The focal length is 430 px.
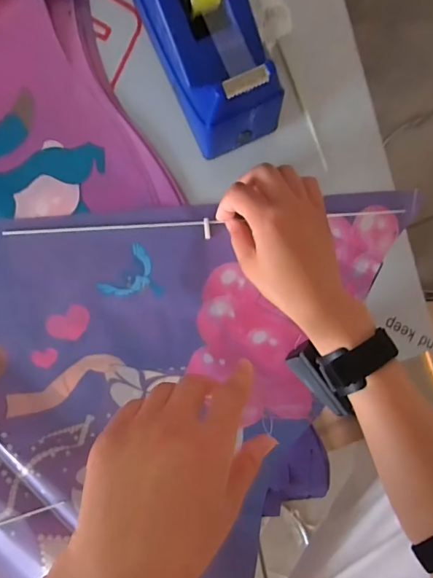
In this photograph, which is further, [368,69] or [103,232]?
[368,69]

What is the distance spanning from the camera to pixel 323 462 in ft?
1.308

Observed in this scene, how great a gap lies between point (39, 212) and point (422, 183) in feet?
2.591

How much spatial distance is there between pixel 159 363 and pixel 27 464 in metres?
0.145

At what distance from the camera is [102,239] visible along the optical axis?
40.4cm

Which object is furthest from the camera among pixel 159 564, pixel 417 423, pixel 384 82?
pixel 384 82

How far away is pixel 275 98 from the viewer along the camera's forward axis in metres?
0.353

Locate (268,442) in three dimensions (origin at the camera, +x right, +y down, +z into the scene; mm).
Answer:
(33, 97, 258)

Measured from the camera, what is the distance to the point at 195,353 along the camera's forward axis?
1.313 ft

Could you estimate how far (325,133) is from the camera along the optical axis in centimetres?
42.6

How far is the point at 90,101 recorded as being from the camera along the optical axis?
16.28 inches

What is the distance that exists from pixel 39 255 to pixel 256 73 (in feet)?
0.764

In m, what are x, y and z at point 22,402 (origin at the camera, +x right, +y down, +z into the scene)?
(-0.170, 0.104, 0.392)

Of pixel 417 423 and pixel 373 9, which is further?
pixel 373 9

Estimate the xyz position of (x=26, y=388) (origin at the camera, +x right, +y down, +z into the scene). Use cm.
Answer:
(-16.7, 9.2, 39.5)

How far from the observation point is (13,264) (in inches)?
15.84

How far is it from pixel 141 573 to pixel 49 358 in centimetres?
25.5

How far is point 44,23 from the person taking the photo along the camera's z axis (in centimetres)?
41.0

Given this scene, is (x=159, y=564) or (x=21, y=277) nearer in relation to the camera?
(x=159, y=564)

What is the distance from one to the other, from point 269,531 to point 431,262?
672 millimetres

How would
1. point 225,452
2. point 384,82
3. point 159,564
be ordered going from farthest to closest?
1. point 384,82
2. point 225,452
3. point 159,564

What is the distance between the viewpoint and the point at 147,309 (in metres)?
0.403

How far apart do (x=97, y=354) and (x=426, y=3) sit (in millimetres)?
961
